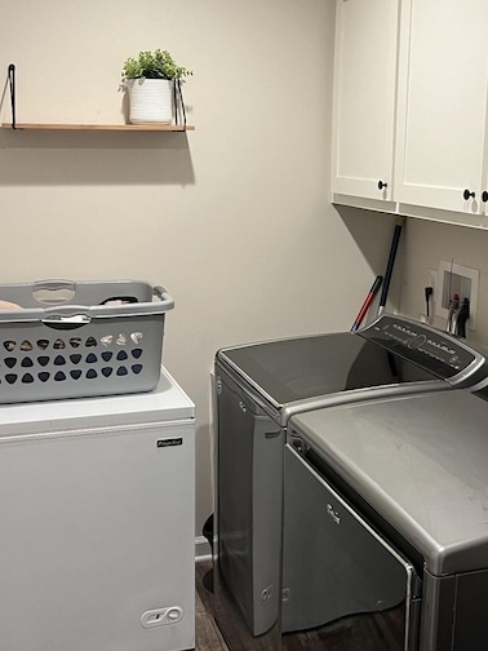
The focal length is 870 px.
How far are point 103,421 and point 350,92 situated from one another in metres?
1.35

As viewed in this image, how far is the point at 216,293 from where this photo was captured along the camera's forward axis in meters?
3.06

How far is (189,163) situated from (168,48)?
375 millimetres

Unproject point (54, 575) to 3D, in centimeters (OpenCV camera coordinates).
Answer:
(-53, 70, 249)

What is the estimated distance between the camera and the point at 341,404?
7.04 feet

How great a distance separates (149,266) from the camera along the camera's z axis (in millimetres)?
2981

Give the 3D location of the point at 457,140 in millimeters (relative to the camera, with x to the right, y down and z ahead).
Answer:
(555, -481, 2226)

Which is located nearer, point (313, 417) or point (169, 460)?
point (313, 417)

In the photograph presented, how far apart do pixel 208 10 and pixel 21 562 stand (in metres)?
1.81

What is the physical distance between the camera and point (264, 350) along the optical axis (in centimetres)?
267

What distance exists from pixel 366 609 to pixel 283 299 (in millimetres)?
1601

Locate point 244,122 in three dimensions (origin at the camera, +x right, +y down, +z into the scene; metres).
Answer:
(0.00, -0.70, 2.98)

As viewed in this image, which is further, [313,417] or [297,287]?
[297,287]

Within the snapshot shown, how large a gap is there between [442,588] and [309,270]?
1832 mm

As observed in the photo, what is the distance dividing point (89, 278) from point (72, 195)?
28cm

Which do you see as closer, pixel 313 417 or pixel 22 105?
pixel 313 417

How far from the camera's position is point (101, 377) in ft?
8.48

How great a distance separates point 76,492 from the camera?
8.09ft

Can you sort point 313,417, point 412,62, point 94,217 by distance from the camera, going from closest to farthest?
point 313,417
point 412,62
point 94,217

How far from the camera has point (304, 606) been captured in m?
2.05

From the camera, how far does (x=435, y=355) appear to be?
8.06ft

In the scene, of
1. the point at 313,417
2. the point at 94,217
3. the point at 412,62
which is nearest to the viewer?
the point at 313,417

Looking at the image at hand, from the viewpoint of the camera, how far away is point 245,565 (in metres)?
2.54
